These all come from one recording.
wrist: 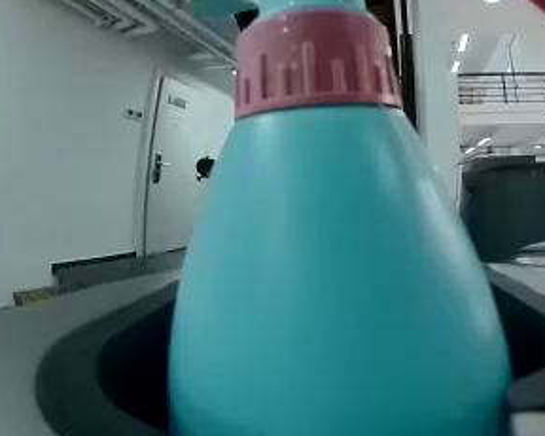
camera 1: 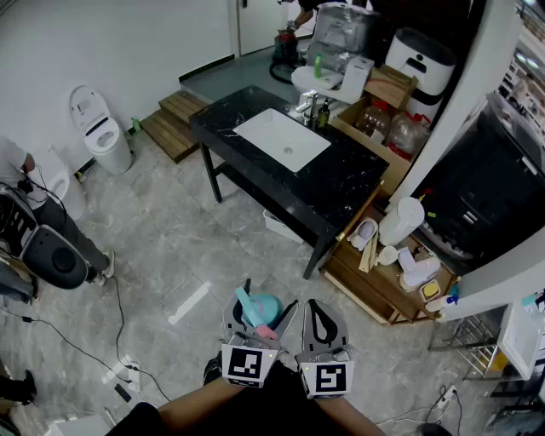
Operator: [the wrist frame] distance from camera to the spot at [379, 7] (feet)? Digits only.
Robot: 5.1
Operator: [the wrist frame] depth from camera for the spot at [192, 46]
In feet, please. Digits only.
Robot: 10.3
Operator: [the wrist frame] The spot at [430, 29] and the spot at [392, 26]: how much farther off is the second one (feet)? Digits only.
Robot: 2.1
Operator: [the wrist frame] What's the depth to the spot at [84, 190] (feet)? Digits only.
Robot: 8.3
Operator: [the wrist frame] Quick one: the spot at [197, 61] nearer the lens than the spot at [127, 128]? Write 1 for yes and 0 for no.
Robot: 0
